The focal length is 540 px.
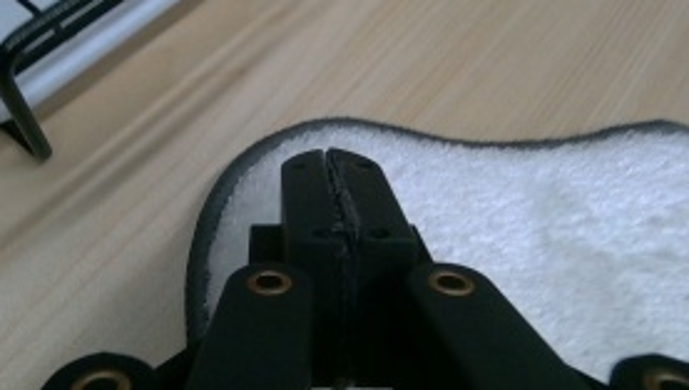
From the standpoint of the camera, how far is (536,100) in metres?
0.183

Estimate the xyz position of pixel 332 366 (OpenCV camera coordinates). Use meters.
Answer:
(-0.002, 0.026, 0.084)

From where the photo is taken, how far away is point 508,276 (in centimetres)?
14.1

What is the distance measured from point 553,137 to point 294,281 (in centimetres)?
13.0

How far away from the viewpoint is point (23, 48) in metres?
0.098

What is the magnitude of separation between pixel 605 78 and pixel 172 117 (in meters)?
0.147

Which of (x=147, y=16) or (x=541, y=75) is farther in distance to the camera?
(x=541, y=75)

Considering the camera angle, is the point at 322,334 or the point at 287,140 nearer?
the point at 322,334

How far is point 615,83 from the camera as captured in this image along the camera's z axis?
195 millimetres

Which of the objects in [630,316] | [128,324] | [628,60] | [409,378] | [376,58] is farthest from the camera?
[628,60]

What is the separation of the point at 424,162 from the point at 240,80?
0.194 ft

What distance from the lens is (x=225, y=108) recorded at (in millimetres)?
153

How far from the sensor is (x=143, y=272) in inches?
5.03

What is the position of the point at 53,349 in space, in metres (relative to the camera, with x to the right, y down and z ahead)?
(-0.065, 0.035, 0.116)

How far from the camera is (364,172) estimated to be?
101 mm

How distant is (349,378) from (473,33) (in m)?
0.142

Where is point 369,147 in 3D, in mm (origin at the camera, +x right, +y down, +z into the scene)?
(6, -13, 152)

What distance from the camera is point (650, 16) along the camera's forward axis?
0.216m

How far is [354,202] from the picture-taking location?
9.0 centimetres

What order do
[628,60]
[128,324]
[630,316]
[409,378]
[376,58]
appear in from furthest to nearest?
[628,60], [376,58], [630,316], [128,324], [409,378]

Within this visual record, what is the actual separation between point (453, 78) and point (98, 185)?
11.5cm

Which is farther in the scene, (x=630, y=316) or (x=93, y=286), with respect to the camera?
(x=630, y=316)

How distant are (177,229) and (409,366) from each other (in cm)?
7.8
